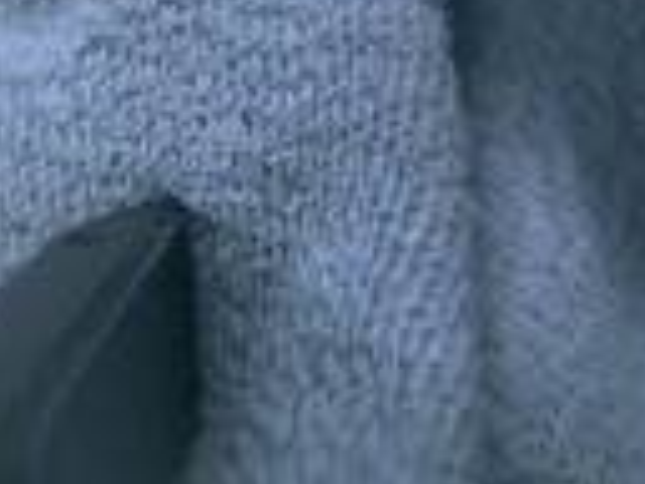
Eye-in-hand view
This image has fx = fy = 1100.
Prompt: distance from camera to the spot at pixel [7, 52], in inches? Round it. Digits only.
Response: 5

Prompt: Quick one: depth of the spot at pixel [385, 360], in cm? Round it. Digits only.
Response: 10

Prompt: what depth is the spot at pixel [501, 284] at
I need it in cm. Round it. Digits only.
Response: 11

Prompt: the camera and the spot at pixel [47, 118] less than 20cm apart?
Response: Yes

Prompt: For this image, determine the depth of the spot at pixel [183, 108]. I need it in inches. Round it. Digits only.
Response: 4

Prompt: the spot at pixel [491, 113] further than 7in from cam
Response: No

